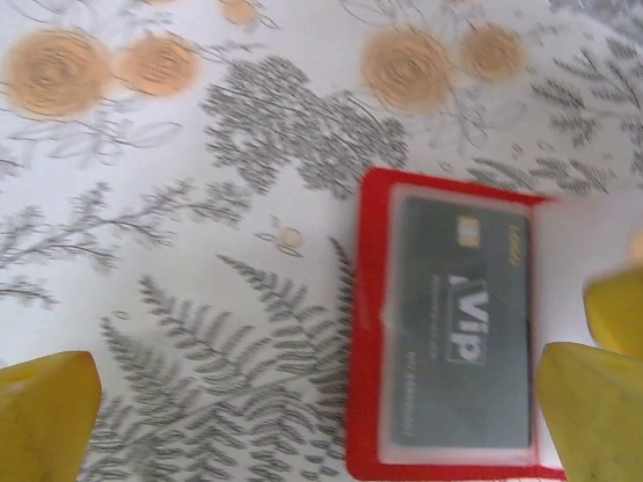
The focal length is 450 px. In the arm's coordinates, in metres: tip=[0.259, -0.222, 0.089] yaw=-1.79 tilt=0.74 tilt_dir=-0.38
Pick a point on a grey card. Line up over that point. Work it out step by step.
Grey card: at (461, 331)
Where the gripper would land: (287, 353)
Error right in the image ≈ 0.061 m
Error up in the image ≈ 0.006 m
Image right, in the arm's axes = (cos(yaw), sin(yaw)) = (cos(-1.79), sin(-1.79)) = (-0.217, -0.976)
Image up, in the arm's axes = (-sin(yaw), cos(yaw)) = (0.976, -0.217)
Move = error right × image right + error up × image up = 0.061 × (-0.217, -0.976) + 0.006 × (0.976, -0.217) = (-0.007, -0.061) m
Goal = tip + move = (0.259, -0.222) + (-0.007, -0.061) = (0.252, -0.283) m
Distance to move = √((-0.007)² + (-0.061)²) = 0.061 m
Already lined up (within 0.02 m)? 0.061 ≥ 0.02, so no
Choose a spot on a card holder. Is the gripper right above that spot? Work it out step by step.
Card holder: at (444, 355)
Where the gripper would land: (287, 353)
Error right in the image ≈ 0.054 m
Error up in the image ≈ -0.001 m
Image right, in the arm's axes = (cos(yaw), sin(yaw)) = (cos(-1.79), sin(-1.79)) = (-0.217, -0.976)
Image up, in the arm's axes = (-sin(yaw), cos(yaw)) = (0.976, -0.217)
Move = error right × image right + error up × image up = 0.054 × (-0.217, -0.976) + (-0.001) × (0.976, -0.217) = (-0.013, -0.052) m
Goal = tip + move = (0.259, -0.222) + (-0.013, -0.052) = (0.246, -0.274) m
Distance to move = √((-0.013)² + (-0.052)²) = 0.054 m
Lined up (within 0.02 m)? 0.054 ≥ 0.02, so no
